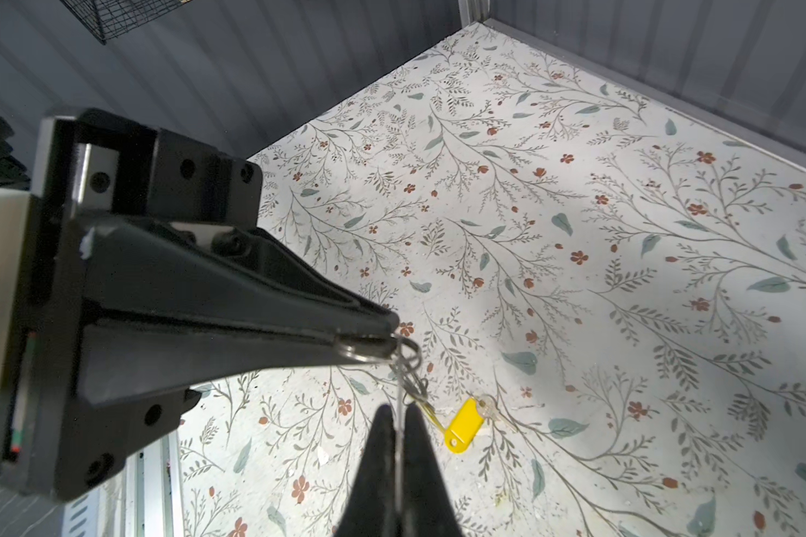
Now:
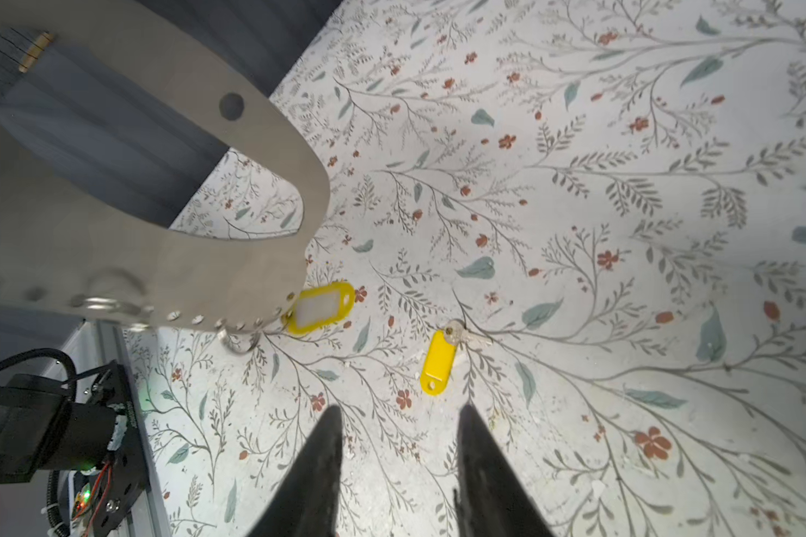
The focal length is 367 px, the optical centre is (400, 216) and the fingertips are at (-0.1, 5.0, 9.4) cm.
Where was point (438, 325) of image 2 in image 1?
[473, 393]
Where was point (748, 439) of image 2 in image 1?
out of view
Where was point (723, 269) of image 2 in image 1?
[731, 467]
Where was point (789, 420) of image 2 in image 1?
out of view
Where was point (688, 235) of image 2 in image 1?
[712, 424]
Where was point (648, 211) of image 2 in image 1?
[685, 386]
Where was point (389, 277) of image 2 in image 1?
[438, 327]
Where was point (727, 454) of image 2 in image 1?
out of view
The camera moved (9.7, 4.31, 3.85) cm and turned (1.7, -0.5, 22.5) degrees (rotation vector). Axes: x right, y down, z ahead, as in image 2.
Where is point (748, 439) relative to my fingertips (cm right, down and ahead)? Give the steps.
Match in image 1: out of view, so can't triangulate
Estimated depth ≈ 18.8 cm
Right of the camera ≈ 17.9 cm
Down from the camera ≈ 10.7 cm
Offset = (right, down, depth) − fingertips = (17.9, 10.7, 18.8) − (-0.1, 5.0, 9.4) = (18.0, 5.7, 9.4) cm
Would the fingertips close on that exact spot? no
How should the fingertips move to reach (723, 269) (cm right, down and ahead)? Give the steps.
Match in image 1: (731, 467)
Lens distortion: small, but non-square pixels can throw off triangulation
Estimated depth ≈ 22.6 cm
Right of the camera ≈ 20.0 cm
Down from the camera ≈ 3.1 cm
Offset = (right, down, depth) − fingertips = (20.0, 3.1, 22.6) − (-0.1, 5.0, 9.4) = (20.1, -1.9, 13.2) cm
Would the fingertips close on that exact spot? no
